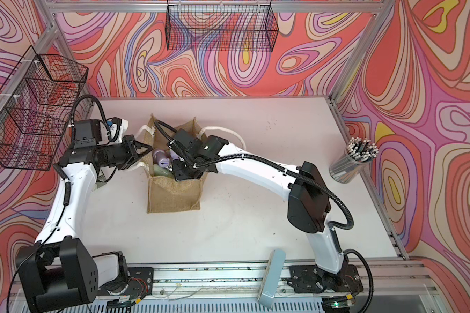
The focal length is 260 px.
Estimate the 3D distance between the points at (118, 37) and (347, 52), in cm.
94.9
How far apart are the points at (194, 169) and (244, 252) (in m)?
0.37
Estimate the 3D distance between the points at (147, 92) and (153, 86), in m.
0.05
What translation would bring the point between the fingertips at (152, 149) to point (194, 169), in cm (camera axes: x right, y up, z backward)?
13.2, -3.3, 16.1
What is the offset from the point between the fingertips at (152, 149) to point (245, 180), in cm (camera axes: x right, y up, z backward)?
25.1, -5.2, 20.0
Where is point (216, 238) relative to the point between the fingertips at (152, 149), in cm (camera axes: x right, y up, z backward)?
19.8, -29.8, -5.5
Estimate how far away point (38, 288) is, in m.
0.40
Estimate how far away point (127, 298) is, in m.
0.72
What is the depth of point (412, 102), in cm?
80.1
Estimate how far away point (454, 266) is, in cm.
68.0
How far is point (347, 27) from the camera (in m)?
0.99
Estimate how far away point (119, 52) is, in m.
1.07
